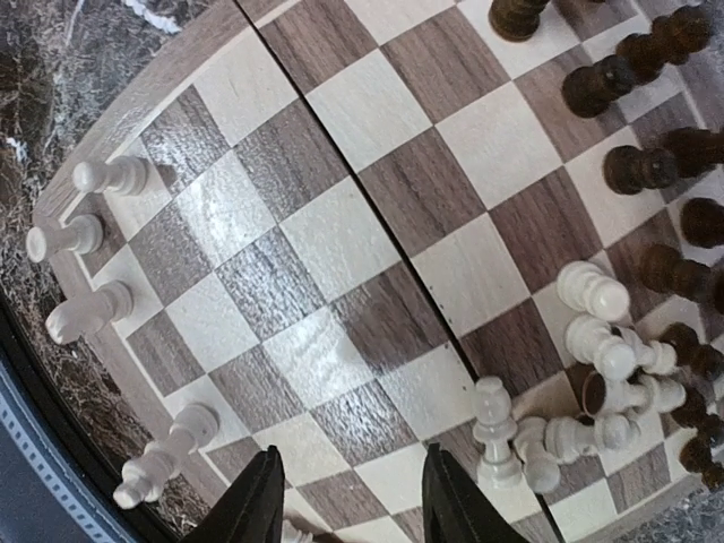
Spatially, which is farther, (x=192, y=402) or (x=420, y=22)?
(x=192, y=402)

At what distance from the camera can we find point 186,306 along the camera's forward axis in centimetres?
13.7

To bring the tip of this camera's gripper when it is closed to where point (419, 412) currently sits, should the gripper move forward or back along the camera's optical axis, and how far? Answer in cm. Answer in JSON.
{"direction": "forward", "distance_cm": 3.5}

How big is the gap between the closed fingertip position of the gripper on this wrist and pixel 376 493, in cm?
6.0

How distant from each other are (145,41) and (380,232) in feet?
0.482

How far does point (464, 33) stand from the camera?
3.99 inches

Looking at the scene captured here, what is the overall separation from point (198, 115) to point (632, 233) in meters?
0.153

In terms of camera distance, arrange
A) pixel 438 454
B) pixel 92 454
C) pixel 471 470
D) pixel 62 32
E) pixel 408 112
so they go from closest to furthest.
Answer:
pixel 438 454
pixel 408 112
pixel 471 470
pixel 62 32
pixel 92 454

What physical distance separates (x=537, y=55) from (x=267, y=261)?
0.111 metres

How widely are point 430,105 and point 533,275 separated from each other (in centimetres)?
6.1

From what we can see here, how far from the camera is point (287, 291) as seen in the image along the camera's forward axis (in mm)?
128

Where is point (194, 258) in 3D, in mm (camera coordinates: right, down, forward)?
(-57, -5, 132)

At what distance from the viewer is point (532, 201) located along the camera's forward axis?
0.356 feet

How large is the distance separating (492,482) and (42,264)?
254 mm

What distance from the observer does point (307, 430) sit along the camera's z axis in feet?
0.454

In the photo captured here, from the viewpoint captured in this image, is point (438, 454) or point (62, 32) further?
point (62, 32)

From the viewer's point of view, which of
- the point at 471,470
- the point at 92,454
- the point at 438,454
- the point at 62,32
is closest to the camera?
the point at 438,454

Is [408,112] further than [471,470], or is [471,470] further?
[471,470]

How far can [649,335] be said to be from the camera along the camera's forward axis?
109 millimetres

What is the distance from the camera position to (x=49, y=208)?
14.1cm

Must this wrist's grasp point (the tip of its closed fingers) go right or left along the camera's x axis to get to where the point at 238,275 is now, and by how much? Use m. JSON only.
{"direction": "left", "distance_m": 0.039}

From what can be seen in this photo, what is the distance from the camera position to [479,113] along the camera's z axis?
106 mm

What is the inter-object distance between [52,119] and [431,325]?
0.222 metres

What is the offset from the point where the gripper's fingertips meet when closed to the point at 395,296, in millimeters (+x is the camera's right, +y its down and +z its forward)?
(13, -44, 28)

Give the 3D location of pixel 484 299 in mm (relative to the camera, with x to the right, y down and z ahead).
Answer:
(42, 8, 117)

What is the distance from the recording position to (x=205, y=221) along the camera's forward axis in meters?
0.128

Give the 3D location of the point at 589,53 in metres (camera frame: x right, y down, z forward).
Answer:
(0.077, -0.071, 0.095)
